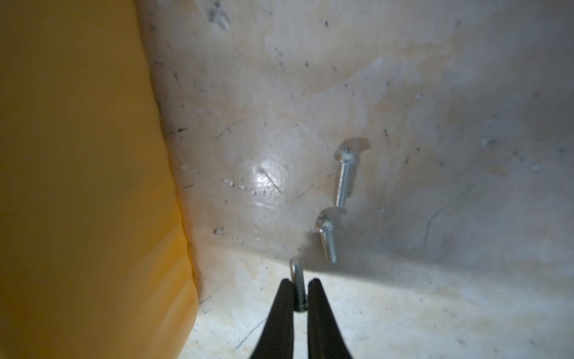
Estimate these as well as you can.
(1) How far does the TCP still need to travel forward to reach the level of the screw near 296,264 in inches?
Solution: 0.3
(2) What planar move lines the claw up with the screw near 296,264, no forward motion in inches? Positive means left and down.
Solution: -0.1, -0.3
